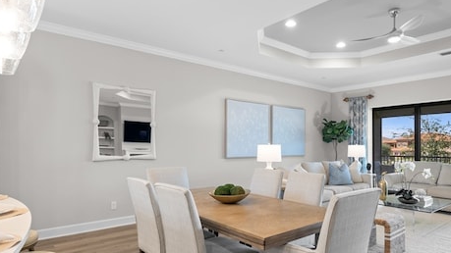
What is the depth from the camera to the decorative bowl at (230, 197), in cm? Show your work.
Edge pixels: (210, 195), (249, 193)
Real size parallel to the image plane ≈ 34.1 cm
Size in pixels = sqrt((249 - 210)^2 + (195 - 193)^2) = 39 px
Focal length ≈ 300 px
Depth = focal length * real size / size in pixels = 300 * 34.1 / 39 = 262.3 cm
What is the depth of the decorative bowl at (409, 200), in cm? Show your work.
Edge pixels: (398, 200), (417, 200)
Real size parallel to the image plane ≈ 26.6 cm
Size in pixels = 417 - 398 = 19 px
Depth = focal length * real size / size in pixels = 300 * 26.6 / 19 = 420.0 cm
